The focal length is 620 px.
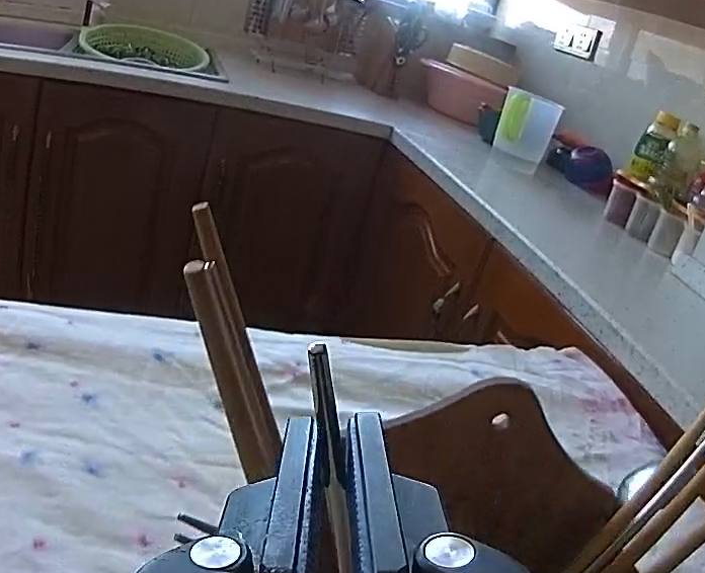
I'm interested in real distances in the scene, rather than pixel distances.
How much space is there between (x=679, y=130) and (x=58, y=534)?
49.76 inches

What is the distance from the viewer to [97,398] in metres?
0.390

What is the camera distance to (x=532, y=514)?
0.742 ft

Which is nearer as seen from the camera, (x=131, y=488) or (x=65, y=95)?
(x=131, y=488)

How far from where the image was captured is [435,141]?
49.24 inches

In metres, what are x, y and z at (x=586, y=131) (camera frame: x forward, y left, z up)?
(1.477, -0.597, 0.390)

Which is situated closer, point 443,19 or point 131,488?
point 131,488

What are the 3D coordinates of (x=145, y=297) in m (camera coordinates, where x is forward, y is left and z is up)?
(1.295, 0.444, -0.024)

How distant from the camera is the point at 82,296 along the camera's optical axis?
1.250 metres

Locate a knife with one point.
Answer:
(325,419)

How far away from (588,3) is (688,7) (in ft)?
1.805

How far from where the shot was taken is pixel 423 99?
5.555 ft

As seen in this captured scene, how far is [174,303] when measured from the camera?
1322 mm

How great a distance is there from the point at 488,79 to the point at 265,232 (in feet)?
2.500

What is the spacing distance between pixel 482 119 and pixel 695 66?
1.719 ft

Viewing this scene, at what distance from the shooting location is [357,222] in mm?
1347

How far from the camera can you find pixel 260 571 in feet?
0.266

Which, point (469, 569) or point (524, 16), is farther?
point (524, 16)
